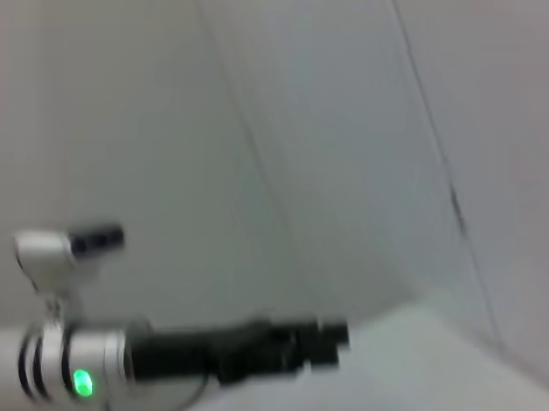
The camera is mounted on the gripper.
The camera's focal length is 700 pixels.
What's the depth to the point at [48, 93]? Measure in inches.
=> 36.0 inches
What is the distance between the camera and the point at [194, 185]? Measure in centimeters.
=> 101.4 centimeters
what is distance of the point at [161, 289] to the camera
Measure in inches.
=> 40.1 inches
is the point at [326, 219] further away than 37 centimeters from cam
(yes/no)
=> yes
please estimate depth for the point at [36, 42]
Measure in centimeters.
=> 89.8 centimeters
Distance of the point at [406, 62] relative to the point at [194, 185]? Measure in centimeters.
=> 47.9 centimeters
